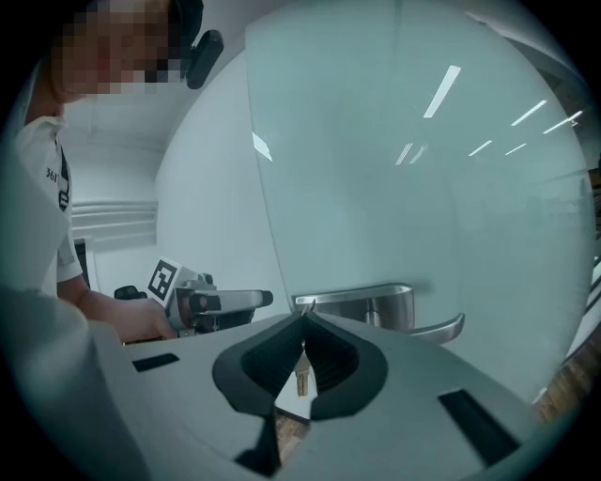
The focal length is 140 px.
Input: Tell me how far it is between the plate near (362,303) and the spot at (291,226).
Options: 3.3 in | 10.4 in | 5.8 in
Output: 5.8 in
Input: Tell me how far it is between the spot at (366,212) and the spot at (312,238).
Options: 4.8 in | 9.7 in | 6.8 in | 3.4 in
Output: 3.4 in
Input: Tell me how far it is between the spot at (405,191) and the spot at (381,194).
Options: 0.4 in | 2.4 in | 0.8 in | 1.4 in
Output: 1.4 in
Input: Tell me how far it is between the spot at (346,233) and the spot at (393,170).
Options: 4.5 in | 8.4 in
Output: 4.5 in
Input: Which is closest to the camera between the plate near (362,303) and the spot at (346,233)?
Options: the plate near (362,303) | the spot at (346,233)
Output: the plate near (362,303)
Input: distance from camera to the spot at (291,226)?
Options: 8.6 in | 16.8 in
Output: 8.6 in
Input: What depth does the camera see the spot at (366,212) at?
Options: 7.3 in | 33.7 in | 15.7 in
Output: 7.3 in
